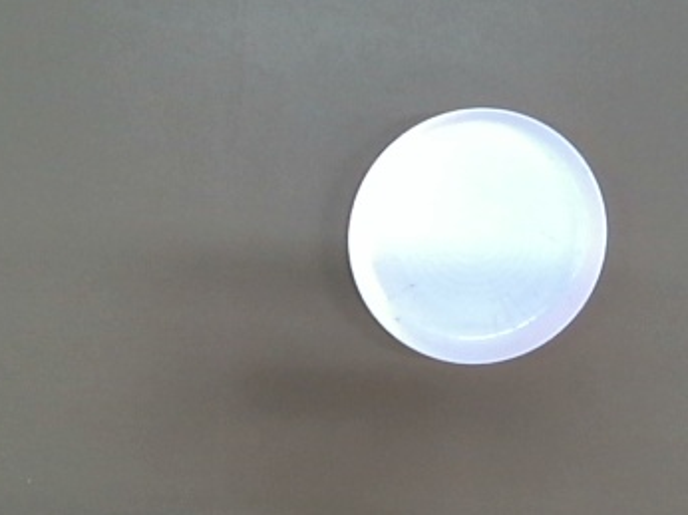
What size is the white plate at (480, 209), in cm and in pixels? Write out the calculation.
Real size ≈ 18.5 cm
Opposite edges: (348, 236), (605, 236)
Size in the image = 605 - 348 = 257 px
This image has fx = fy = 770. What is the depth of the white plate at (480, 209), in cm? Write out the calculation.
Depth = focal length × real size / size in the image = 770 × 18.5 / 257 = 55.4 cm
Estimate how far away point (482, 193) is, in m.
0.559
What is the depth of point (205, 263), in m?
0.570
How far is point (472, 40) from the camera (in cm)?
53.9
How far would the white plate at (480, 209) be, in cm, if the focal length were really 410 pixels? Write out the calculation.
Depth = focal length × real size / size in the image = 410 × 18.5 / 257 = 29.5 cm
